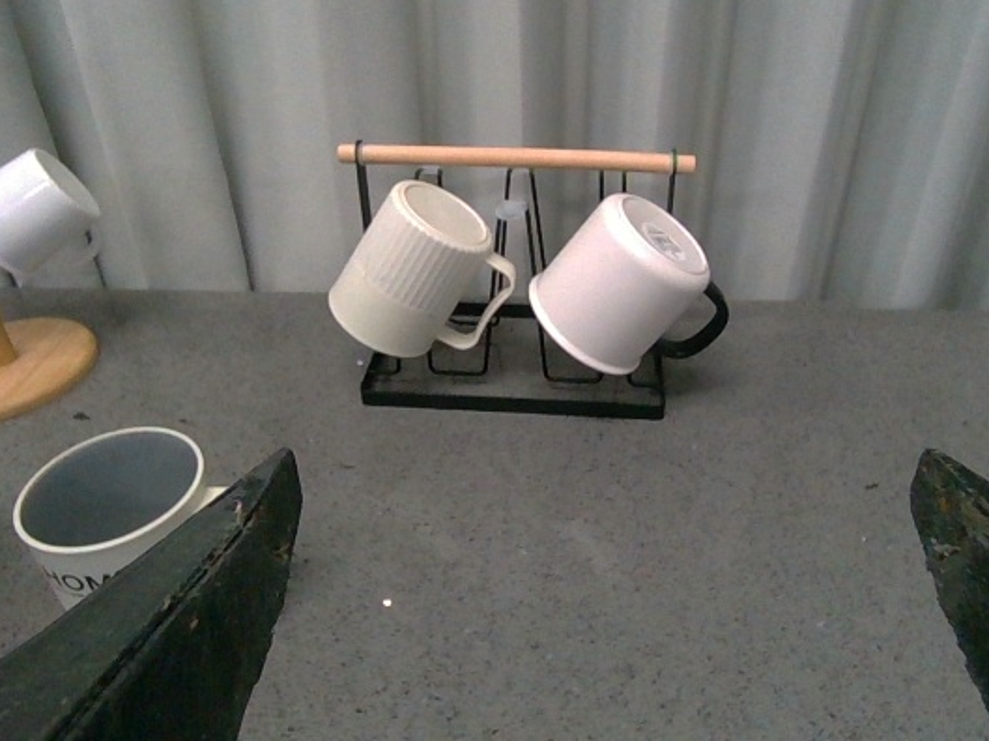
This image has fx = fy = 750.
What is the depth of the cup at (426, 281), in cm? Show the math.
Physical span ≈ 11.5 cm
Edge pixels: (382, 353), (471, 208)
Apparent span = √((471 − 382)² + (353 − 208)²) = 170 px
Distance from the camera = focal length × physical span ÷ apparent span = 750 × 11.5 ÷ 170 = 50.7 cm
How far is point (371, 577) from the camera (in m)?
0.421
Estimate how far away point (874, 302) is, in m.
0.713
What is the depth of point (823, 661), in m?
0.376
